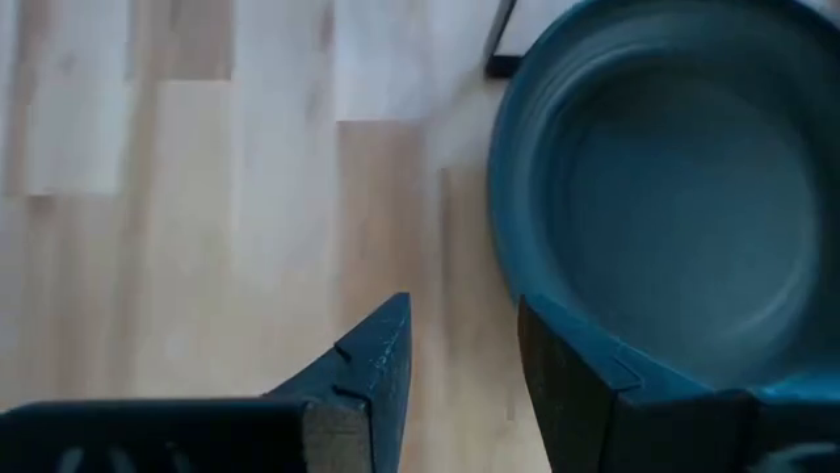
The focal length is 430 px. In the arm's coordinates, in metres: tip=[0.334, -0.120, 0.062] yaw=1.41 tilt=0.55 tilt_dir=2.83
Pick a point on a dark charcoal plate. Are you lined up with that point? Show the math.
Dark charcoal plate: at (666, 149)
Spot straight below the gripper: (437, 312)
Gap right in the image: about 0.105 m
Gap up in the image: about 0.075 m
Image right, in the arm's axes = (cos(yaw), sin(yaw)) = (cos(1.41), sin(1.41)) = (0.160, 0.987)
Image up, in the arm's axes = (-sin(yaw), cos(yaw)) = (-0.987, 0.160)
Move = gap right * image right + gap up * image up = 0.105 * (0.160, 0.987) + 0.075 * (-0.987, 0.160) = (-0.057, 0.116) m
New position = tip + move = (0.334, -0.120) + (-0.057, 0.116) = (0.277, -0.004) m
Length of the move = sqrt((-0.057)^2 + 0.116^2) = 0.129 m
Lined up (within 0.02 m)? 0.129 >= 0.02, so no
